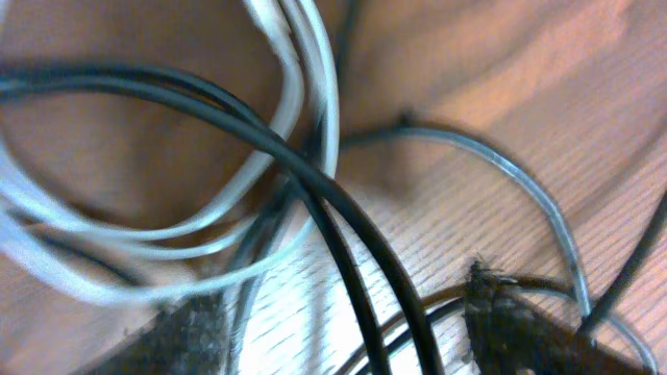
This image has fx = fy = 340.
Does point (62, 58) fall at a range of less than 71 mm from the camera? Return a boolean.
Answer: false
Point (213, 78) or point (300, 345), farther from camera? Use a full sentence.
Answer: Comparing how far point (213, 78) and point (300, 345) are from the camera, the farther is point (300, 345).
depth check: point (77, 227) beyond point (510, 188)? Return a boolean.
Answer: false
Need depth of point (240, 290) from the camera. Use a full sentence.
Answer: The distance from the camera to point (240, 290) is 118 mm.
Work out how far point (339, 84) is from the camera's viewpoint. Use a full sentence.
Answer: Point (339, 84) lies at roughly 112 mm from the camera.
